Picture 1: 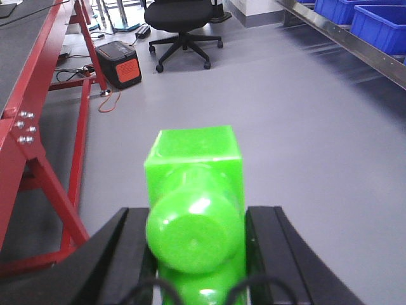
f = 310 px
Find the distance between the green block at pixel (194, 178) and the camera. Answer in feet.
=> 0.3
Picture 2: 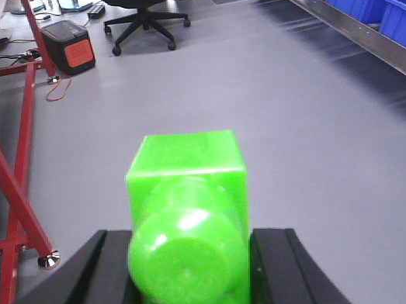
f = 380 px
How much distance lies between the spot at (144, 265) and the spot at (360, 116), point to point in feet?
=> 6.6
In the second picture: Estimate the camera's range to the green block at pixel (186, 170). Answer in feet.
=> 0.3
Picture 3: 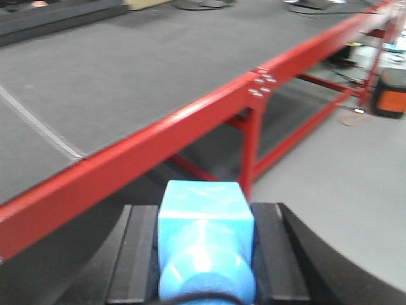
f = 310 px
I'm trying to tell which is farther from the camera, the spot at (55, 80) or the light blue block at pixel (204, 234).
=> spot at (55, 80)
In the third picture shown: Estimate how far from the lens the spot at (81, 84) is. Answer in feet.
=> 3.1
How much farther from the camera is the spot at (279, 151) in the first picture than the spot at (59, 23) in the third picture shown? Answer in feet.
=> 1.1
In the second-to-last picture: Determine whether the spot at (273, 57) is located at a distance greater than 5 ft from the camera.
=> Yes.
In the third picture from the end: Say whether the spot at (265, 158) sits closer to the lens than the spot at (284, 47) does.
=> Yes.
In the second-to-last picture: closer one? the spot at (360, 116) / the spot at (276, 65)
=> spot at (360, 116)
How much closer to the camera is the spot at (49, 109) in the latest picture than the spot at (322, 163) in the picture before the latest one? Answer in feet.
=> 2.8
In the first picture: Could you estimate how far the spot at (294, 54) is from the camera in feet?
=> 8.1
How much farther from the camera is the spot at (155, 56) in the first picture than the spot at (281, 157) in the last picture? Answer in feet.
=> 2.8
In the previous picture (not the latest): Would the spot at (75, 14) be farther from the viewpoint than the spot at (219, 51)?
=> Yes.
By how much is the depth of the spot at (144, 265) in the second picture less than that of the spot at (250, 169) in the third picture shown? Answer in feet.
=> 3.9
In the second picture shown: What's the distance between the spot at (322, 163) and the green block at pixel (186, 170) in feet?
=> 5.6
